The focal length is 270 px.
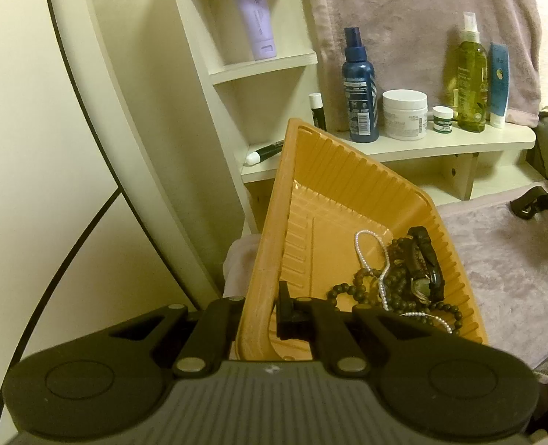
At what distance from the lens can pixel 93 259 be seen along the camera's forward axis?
0.322m

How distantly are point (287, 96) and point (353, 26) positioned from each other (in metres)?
0.141

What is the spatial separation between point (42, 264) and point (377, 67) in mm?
490

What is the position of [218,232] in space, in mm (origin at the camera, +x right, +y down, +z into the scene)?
(-107, 19, 518)

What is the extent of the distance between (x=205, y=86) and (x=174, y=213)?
258 mm

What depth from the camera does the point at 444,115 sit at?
30.4 cm

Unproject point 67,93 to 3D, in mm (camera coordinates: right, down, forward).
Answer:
(-292, -182, 272)

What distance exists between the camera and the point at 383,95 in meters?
0.313

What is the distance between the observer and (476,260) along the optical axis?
0.259 metres

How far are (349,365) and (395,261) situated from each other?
23.8 cm

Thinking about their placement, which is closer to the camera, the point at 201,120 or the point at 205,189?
the point at 201,120

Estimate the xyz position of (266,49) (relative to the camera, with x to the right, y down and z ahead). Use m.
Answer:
(-0.008, -0.196, 0.265)

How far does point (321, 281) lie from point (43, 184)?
335mm

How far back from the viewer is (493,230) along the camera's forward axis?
0.930ft

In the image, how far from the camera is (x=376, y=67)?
30.5 cm

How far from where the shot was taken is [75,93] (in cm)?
28.9

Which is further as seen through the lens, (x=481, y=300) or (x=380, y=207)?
(x=380, y=207)

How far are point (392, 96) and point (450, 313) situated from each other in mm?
267

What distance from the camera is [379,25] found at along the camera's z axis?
269mm

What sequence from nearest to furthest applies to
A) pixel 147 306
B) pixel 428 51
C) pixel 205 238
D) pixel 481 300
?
pixel 481 300, pixel 428 51, pixel 147 306, pixel 205 238

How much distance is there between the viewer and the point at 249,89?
35.2 cm

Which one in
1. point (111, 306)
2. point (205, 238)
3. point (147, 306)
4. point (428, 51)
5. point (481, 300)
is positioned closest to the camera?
point (481, 300)

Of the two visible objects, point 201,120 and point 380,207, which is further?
point 201,120
